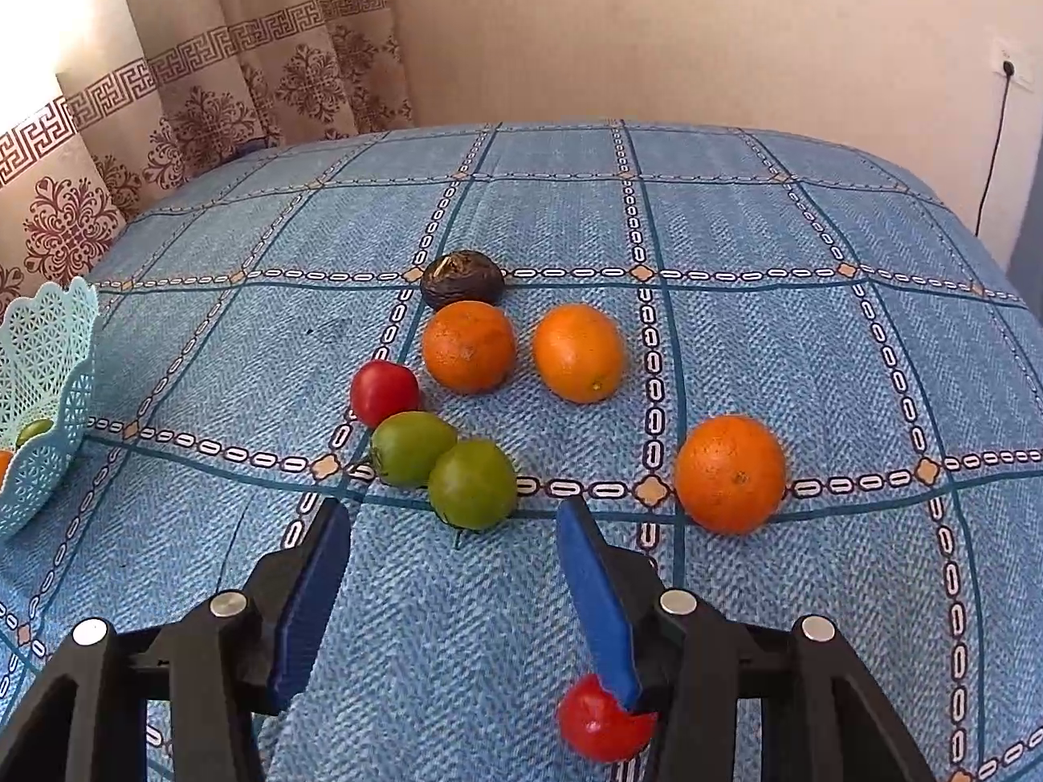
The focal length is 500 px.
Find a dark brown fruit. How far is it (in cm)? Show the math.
Pixel: (464, 273)
Endpoints: (421, 283), (501, 274)
Apparent size = sqrt((501 - 421)**2 + (283 - 274)**2) = 81 px
Physical size ~ 4.0 cm
Distance from the camera = focal length * physical size / apparent size = 500 * 4.0 / 81 = 24.7 cm
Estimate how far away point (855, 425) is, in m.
0.155
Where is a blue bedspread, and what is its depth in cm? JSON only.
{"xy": [799, 284], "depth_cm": 21.3}
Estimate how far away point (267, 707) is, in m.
0.061
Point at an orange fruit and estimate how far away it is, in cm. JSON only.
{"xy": [731, 469], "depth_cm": 13.2}
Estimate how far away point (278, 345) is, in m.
0.253
